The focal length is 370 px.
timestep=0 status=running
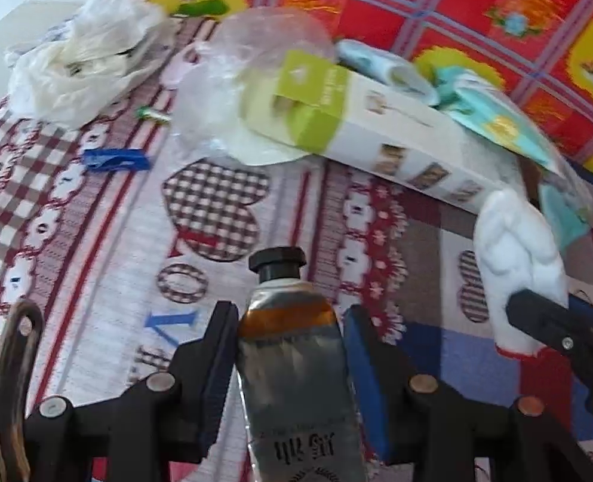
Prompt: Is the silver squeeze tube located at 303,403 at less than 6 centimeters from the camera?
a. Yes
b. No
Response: b

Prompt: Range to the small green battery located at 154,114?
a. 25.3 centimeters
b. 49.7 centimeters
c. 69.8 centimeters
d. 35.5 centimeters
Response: a

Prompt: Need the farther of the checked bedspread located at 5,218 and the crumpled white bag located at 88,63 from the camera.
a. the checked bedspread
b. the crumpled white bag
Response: b

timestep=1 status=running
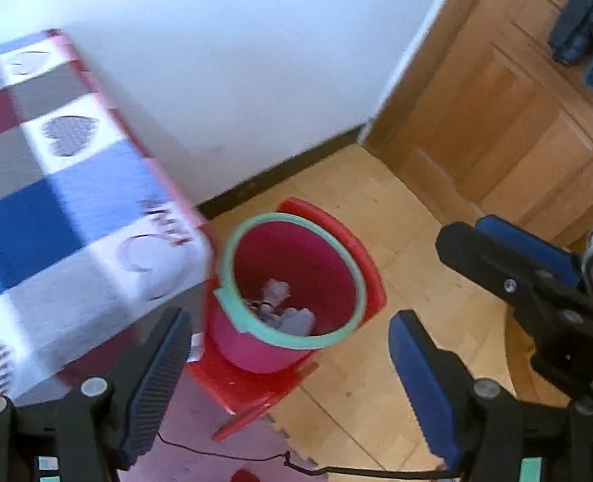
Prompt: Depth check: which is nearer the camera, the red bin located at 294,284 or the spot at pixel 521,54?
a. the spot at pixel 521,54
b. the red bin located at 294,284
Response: b

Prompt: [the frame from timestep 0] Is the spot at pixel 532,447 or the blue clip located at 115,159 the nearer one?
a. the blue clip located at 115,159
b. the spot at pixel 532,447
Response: b

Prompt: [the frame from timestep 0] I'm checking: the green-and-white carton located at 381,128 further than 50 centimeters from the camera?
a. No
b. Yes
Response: a

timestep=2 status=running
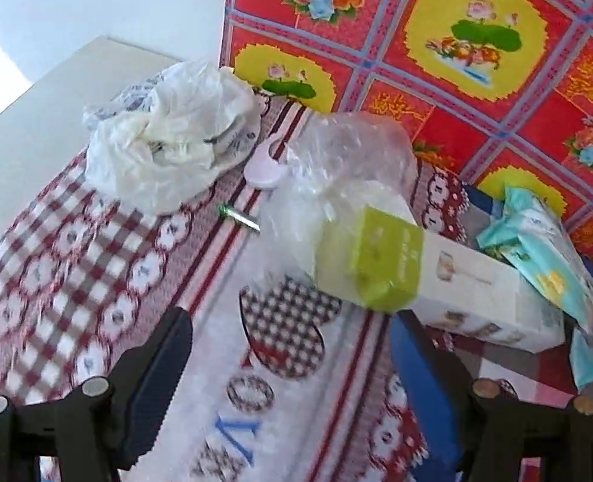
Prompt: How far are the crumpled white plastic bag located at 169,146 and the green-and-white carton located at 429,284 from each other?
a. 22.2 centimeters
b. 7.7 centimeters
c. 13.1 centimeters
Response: a

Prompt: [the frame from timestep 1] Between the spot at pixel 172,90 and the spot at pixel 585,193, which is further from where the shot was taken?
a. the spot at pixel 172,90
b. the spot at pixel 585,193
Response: b

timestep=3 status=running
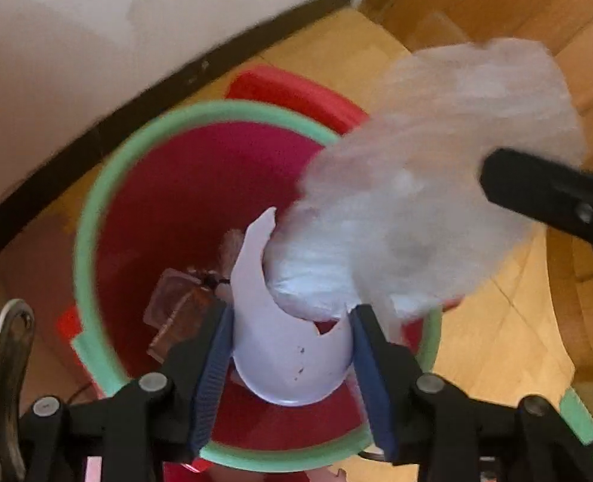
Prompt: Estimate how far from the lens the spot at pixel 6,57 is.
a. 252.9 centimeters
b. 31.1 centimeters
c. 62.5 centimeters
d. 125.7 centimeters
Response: b

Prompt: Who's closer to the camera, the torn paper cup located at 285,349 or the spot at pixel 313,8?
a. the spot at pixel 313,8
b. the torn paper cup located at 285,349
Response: b

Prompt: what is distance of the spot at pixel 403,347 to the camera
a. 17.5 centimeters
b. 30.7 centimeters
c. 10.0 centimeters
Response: c

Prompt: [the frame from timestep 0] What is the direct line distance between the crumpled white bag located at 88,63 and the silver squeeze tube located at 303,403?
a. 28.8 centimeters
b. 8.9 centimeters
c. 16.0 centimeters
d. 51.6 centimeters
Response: a

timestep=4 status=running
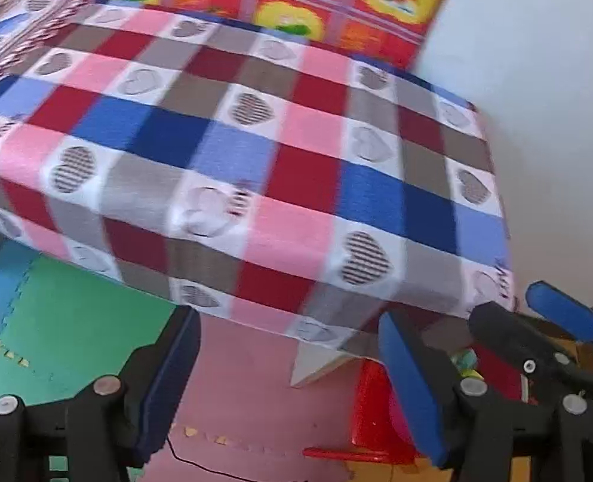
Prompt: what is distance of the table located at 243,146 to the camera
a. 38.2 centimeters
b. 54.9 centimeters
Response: a

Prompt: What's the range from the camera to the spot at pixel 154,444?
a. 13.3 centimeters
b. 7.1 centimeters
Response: b

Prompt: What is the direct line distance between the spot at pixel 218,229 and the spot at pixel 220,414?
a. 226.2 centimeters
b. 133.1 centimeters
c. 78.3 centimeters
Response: c

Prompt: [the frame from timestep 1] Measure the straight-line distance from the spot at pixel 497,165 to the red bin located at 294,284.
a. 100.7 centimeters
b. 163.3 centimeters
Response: a

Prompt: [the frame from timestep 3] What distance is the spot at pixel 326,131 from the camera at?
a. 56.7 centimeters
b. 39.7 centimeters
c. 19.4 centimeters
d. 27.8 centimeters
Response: d

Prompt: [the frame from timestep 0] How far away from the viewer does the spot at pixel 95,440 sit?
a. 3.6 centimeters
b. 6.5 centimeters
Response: b

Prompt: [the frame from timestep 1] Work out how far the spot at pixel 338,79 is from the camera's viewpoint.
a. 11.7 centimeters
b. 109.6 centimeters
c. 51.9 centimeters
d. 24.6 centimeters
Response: b

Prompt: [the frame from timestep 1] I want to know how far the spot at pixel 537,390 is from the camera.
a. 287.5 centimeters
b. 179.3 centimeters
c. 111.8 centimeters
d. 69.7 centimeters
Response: c

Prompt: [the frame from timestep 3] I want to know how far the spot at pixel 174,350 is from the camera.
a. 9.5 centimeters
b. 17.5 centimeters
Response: a

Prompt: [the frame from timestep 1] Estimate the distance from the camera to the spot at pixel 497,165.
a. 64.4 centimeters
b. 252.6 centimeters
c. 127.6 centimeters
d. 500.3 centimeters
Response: c

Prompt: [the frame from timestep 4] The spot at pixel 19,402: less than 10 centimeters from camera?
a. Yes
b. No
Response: a

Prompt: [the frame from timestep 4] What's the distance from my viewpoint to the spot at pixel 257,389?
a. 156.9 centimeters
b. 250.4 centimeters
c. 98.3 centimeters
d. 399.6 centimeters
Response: c

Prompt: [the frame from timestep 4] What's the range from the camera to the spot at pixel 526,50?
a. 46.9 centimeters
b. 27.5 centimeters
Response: a

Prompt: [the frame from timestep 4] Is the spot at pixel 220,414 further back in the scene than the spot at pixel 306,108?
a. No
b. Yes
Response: b

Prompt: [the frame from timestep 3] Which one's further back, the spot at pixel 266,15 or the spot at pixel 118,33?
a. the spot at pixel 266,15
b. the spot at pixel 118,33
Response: a

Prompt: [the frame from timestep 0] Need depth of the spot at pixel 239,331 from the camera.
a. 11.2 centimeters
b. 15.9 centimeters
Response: a

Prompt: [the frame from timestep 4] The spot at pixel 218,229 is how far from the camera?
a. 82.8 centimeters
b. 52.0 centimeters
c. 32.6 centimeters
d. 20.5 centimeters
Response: c

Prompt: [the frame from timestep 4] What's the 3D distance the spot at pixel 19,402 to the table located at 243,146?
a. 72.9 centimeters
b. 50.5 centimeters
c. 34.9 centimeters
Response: c

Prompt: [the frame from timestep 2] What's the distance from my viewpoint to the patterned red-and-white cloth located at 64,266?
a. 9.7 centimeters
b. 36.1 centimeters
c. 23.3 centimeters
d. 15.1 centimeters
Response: c

